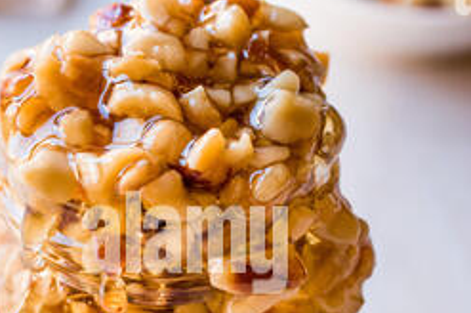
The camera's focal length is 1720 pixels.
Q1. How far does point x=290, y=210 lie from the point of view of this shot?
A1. 33.9 centimetres

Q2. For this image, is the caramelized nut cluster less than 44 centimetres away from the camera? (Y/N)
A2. Y

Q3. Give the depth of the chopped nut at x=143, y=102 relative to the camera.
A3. 33.5 centimetres

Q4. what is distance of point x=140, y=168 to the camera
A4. 32.5 centimetres

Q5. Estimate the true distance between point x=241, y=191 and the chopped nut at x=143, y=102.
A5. 2.6 centimetres

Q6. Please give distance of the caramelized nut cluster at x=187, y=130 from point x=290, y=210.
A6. 2.6 centimetres

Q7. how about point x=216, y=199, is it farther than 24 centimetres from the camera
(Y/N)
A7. Y

